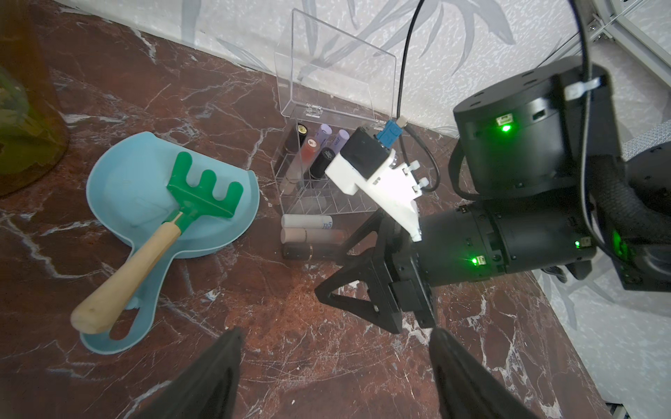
[request] To correct an aim that landed on the blue dustpan at 131,203 when the white tube at 292,220 was the target, which way in the image should it move, left or right?
[A] right
[B] left
[reply] [A] right
[request] From the point of view of a person staring straight into this camera, is the blue dustpan at 131,203 toward their right or left?
[A] left
[B] right
[reply] [B] right
[request] Which direction, left or right, do you sweep the white tube at 292,220 to get it closer to the gripper, as the camera sees it?
[A] left
[B] right
[reply] [B] right
